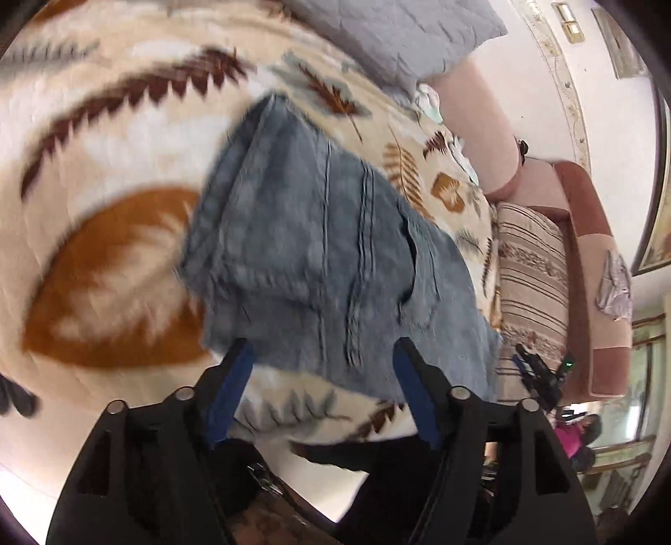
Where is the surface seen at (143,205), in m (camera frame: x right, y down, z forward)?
(-0.105, -0.041, 0.121)

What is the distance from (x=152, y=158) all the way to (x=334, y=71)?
29.6cm

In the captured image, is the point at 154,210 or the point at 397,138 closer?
the point at 154,210

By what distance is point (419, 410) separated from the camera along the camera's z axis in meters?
0.08

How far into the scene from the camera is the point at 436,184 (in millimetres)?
439

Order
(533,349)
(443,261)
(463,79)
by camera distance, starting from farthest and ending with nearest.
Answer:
(533,349)
(463,79)
(443,261)

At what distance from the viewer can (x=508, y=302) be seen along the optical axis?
57.5 centimetres

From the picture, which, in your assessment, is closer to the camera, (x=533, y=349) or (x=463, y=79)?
(x=463, y=79)

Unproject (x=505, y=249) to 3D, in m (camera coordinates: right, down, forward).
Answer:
(0.550, -0.081, 0.644)

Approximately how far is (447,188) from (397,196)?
32.4 centimetres

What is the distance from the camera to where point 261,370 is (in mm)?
166

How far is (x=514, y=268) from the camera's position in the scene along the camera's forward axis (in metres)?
0.61

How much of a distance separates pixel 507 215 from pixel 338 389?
2.679 feet

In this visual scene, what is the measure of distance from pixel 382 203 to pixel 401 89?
0.31 m

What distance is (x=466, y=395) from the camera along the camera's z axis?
70 millimetres

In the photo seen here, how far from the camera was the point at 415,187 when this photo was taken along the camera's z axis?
1.217 feet

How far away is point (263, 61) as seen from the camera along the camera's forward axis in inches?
7.92

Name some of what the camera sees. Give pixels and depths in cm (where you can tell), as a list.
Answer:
- leaf-print blanket [117, 260]: 11.0 cm
- pants [318, 251]
- grey pillow [402, 33]
- striped cushion [528, 268]: 60.3 cm
